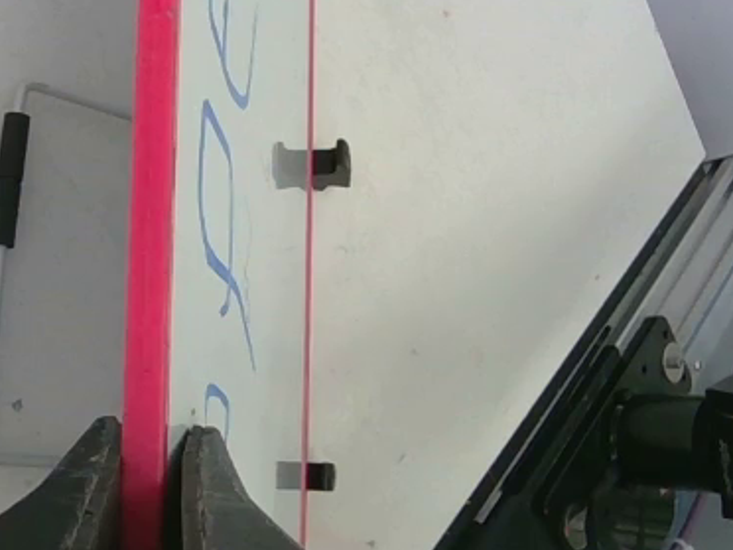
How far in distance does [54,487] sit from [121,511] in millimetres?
14

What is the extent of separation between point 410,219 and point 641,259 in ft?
0.82

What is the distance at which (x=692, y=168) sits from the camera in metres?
0.74

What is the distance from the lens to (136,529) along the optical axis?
11.2 centimetres

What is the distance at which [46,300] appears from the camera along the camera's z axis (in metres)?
0.33

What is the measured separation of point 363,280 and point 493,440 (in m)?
0.14

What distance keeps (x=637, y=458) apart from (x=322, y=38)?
33.6 cm

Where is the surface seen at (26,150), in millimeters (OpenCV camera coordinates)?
(-137, -51, 330)

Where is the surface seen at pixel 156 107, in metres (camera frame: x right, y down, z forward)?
(-0.032, -0.025, 0.128)

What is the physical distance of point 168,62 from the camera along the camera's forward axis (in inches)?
5.10

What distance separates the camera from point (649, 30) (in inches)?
27.94

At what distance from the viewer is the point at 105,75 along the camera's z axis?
362 millimetres

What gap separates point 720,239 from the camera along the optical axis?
0.76m

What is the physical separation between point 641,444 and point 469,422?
0.446ft

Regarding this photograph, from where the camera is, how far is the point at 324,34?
1.510 ft

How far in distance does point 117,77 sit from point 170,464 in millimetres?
282

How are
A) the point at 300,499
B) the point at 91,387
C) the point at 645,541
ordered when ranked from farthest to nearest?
the point at 645,541, the point at 300,499, the point at 91,387

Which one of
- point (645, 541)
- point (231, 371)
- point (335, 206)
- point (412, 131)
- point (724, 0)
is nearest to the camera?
point (231, 371)

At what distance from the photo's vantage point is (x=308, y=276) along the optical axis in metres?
0.42

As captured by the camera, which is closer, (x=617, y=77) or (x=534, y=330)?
(x=534, y=330)

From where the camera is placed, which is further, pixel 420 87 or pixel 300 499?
pixel 420 87

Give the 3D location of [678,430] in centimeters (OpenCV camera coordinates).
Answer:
(18.9, 9.8, 57.2)

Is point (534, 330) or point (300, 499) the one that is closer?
point (300, 499)
